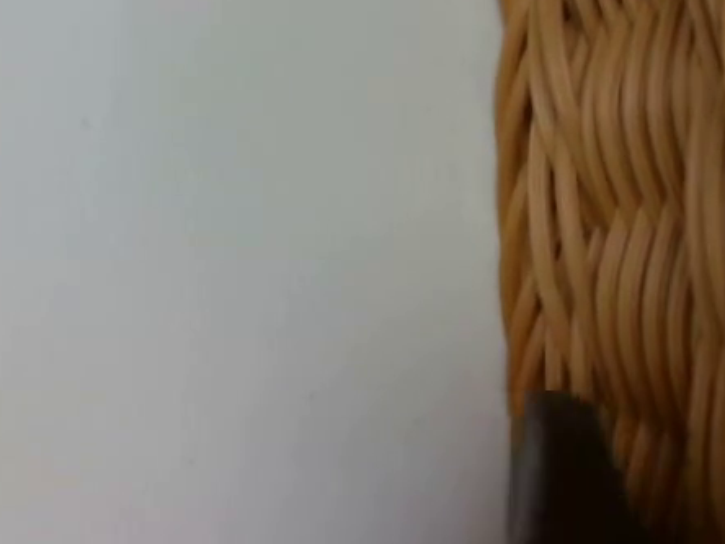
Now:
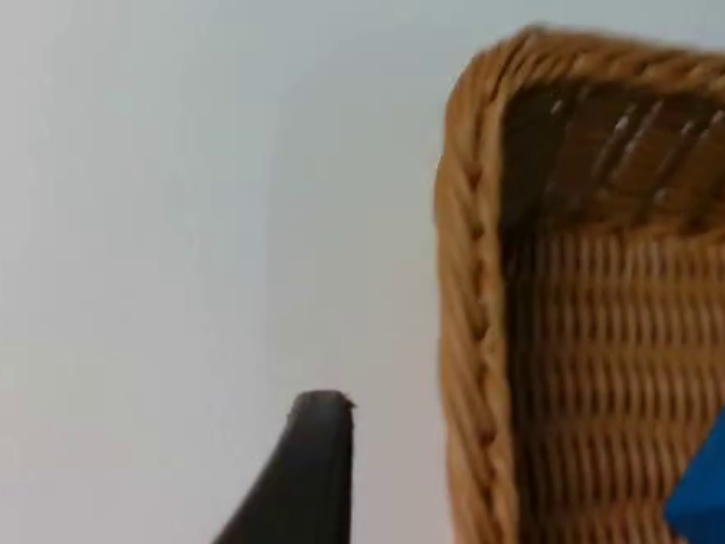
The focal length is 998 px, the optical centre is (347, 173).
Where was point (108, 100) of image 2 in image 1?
out of view
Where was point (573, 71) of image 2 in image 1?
out of view
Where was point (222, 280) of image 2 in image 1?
out of view
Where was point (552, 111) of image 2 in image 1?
out of view
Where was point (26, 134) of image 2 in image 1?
out of view
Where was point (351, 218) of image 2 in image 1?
out of view
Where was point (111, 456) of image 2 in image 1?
out of view
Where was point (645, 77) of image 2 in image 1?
out of view
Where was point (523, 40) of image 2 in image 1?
out of view
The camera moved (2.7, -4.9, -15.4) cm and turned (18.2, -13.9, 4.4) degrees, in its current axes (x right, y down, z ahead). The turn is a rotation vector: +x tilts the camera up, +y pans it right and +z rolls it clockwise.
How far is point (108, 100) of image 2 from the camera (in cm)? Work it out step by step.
In image 1: out of view, so can't triangulate
Depth ≈ 31.3 cm
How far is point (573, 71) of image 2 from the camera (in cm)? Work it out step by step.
In image 1: out of view, so can't triangulate
Depth ≈ 27.9 cm
